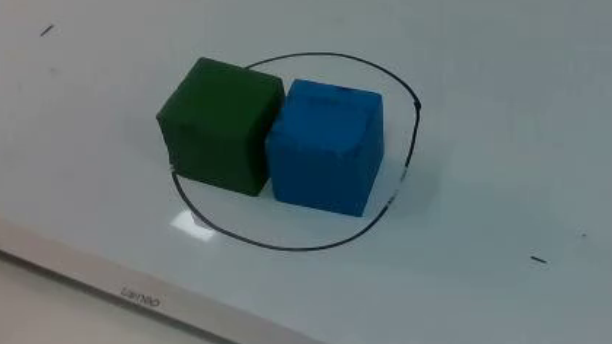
From the camera's view, the green cube @ (214, 120) is on which side of the blue cube @ (325, 145): right or left? left
If the arm was aimed at the green cube @ (214, 120) but stopped at the blue cube @ (325, 145), on which side of its target did it miss, left or right? right
